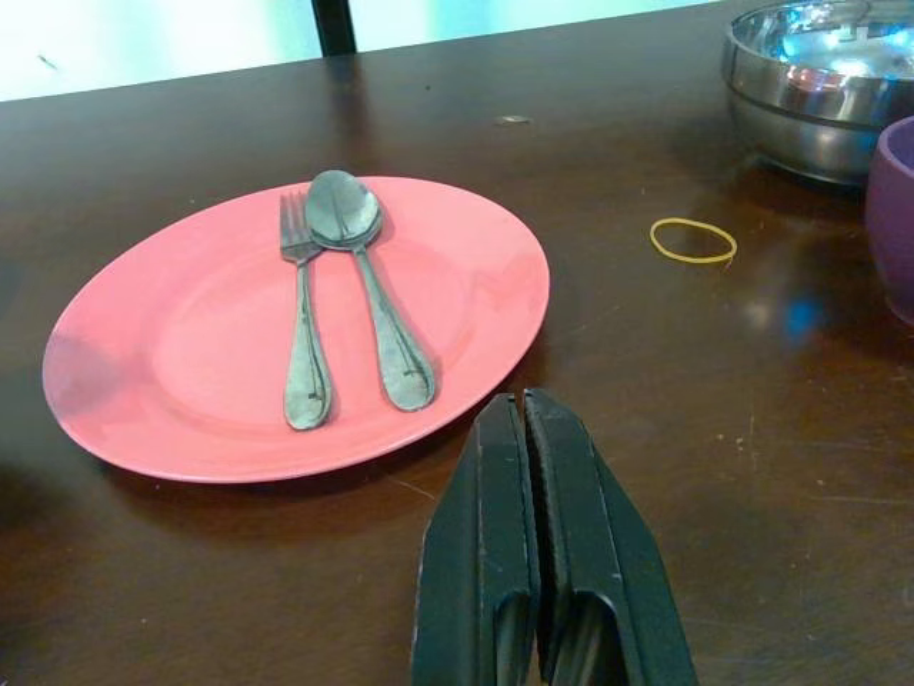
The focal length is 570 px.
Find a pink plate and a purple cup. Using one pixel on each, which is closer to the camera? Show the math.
Pink plate: pixel (166, 356), depth ≈ 25.0 cm
Purple cup: pixel (890, 189), depth ≈ 21.8 cm
Compare the depths: 21.8 < 25.0
Answer: purple cup
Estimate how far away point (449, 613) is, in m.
0.062
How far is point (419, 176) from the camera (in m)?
0.388
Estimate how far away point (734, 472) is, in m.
0.196
